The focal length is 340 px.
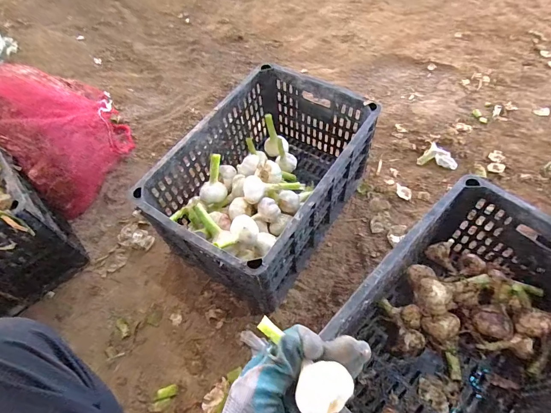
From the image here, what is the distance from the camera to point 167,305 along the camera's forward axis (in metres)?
0.734

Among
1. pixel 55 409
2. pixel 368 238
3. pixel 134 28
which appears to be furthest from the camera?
pixel 134 28

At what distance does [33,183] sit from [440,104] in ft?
3.560

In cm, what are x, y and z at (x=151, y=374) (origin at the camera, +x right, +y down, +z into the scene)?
(-24.0, 32.6, 66.4)

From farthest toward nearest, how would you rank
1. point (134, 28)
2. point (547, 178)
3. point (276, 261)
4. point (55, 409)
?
1. point (134, 28)
2. point (547, 178)
3. point (276, 261)
4. point (55, 409)

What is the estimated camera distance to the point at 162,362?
675mm

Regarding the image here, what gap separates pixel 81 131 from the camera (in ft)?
2.674

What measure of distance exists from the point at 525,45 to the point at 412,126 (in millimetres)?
564

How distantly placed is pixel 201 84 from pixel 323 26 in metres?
0.506

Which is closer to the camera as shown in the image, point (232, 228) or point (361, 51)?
point (232, 228)

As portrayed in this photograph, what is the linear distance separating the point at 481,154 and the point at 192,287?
80.0 cm

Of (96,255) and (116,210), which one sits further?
(116,210)

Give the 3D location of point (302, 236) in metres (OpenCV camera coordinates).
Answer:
(0.054, 0.060, 0.678)

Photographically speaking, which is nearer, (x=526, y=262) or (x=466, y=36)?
(x=526, y=262)

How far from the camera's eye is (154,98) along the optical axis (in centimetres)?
113.2

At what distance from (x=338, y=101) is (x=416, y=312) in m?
0.451

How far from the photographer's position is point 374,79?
1.094 m

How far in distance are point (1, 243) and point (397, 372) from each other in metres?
0.739

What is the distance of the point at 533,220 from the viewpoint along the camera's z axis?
547 millimetres

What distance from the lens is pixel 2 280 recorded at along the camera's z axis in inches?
25.83

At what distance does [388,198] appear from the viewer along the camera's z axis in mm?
841

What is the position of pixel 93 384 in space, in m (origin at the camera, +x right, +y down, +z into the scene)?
(-0.159, 0.156, 0.301)

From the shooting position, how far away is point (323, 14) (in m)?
1.332
